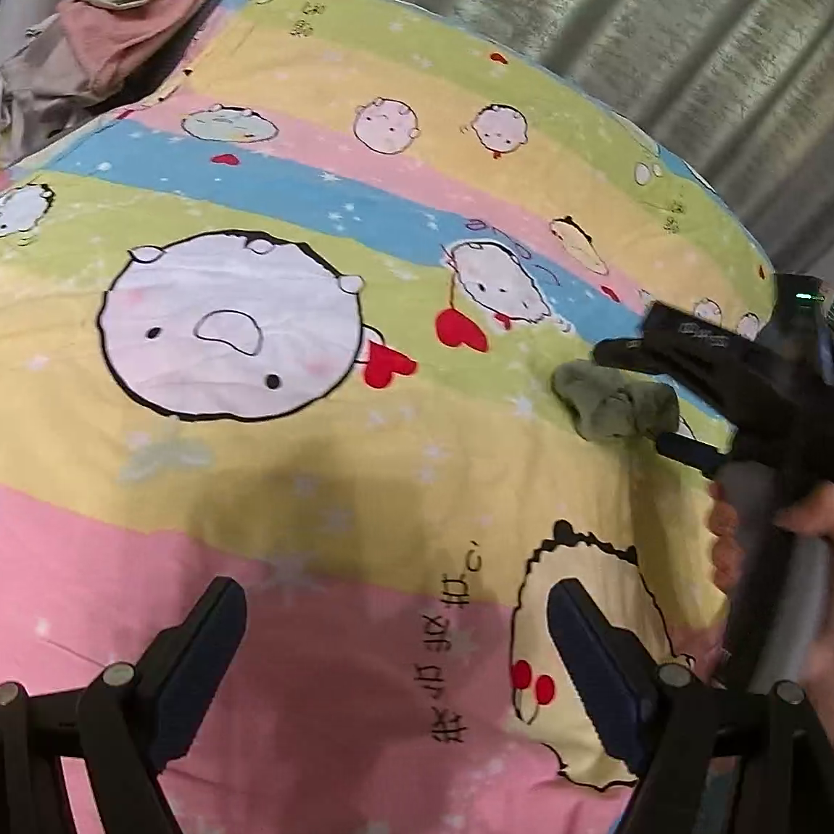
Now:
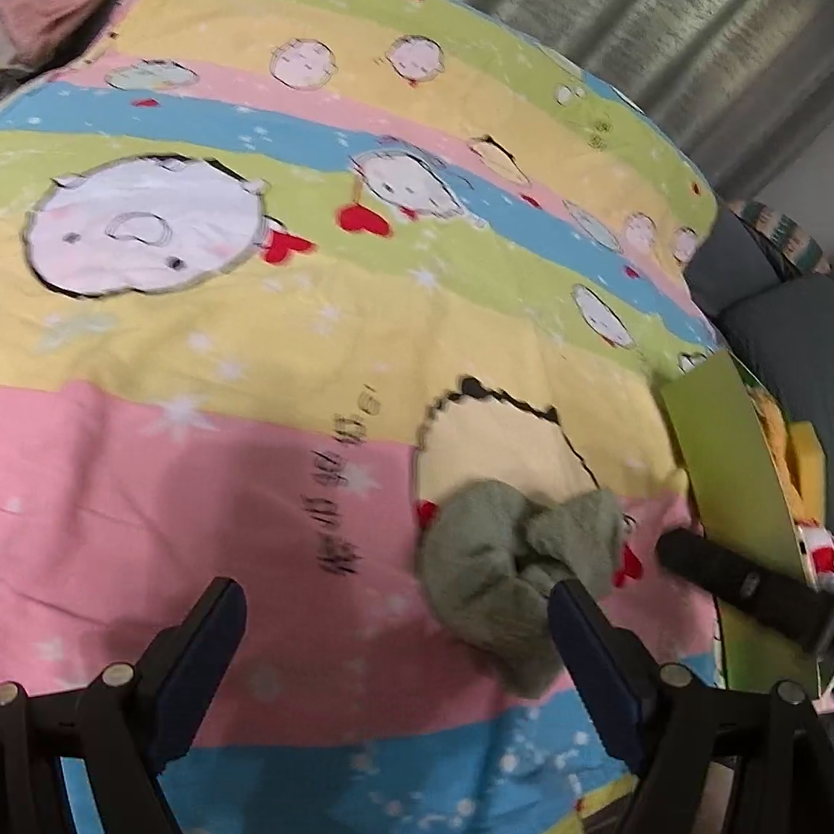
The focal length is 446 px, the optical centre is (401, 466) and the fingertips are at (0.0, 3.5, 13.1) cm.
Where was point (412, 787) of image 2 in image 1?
out of view
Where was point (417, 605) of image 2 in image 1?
[513, 768]
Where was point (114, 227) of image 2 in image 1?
[202, 326]
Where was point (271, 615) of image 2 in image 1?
[382, 780]
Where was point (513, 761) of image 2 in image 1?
out of view
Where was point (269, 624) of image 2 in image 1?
[379, 789]
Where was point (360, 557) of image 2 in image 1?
[464, 724]
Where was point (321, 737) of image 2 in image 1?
out of view
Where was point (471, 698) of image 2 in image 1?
out of view
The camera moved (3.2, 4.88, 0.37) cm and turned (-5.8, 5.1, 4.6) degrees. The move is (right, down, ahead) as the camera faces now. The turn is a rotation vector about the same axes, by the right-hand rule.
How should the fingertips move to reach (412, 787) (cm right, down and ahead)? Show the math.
In image 1: out of view, so can't triangulate
Depth by eye: about 12.2 cm
Right of the camera: about 0.4 cm
Down from the camera: about 10.8 cm
From the fingertips = (right, down, depth) - fingertips = (0.4, 10.8, 12.2) - (0.0, 3.5, 13.1) = (0.4, 7.3, -0.9) cm
Between the fingers? no
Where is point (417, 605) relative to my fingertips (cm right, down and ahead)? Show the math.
In image 1: (513, 768)
Lens distortion: too large to triangulate
Depth by eye: about 15.4 cm
Right of the camera = (x - centre x) * depth / focal length = (417 - 401) * 15.4 / 446 = 0.6 cm
Down from the camera = (y - centre y) * depth / focal length = (605 - 466) * 15.4 / 446 = 4.8 cm
From the fingertips = (right, down, depth) - fingertips = (0.6, 4.8, 15.4) - (0.0, 3.5, 13.1) = (0.6, 1.3, 2.3) cm
Between the fingers? no
